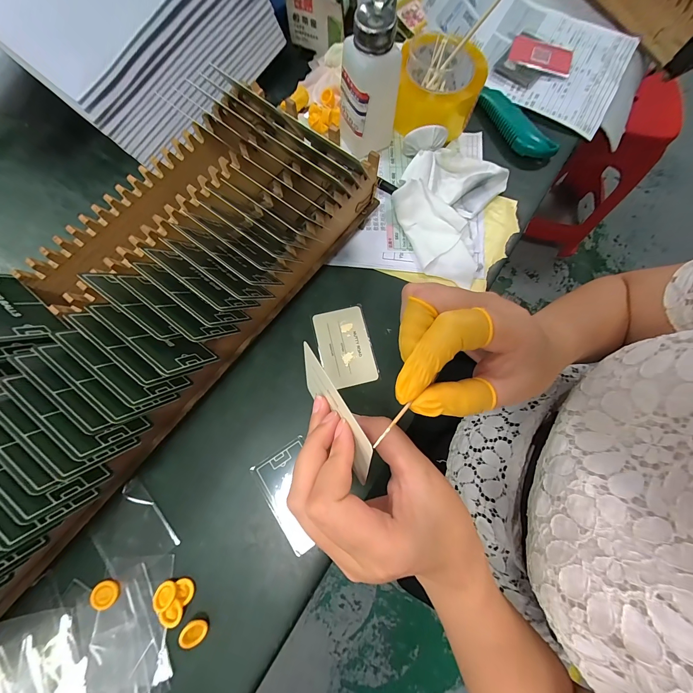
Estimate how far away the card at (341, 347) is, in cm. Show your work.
Edge pixels: (335, 310), (354, 385)
True span ~ 8.4 cm
Span in pixels = sqrt((354 - 335)**2 + (385 - 310)**2) = 77 px
Focal length ~ 300 px
Distance from the camera = focal length * true span / span in pixels = 300 * 8.4 / 77 = 32.7 cm
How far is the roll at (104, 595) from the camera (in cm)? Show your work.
Edge pixels: (104, 580), (104, 610)
True span ~ 2.6 cm
Span in pixels = 610 - 580 = 30 px
Distance from the camera = focal length * true span / span in pixels = 300 * 2.6 / 30 = 26.0 cm
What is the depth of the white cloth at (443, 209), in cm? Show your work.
Edge pixels: (461, 154), (424, 274)
True span ~ 14.7 cm
Span in pixels = sqrt((461 - 424)**2 + (274 - 154)**2) = 126 px
Distance from the camera = focal length * true span / span in pixels = 300 * 14.7 / 126 = 35.0 cm
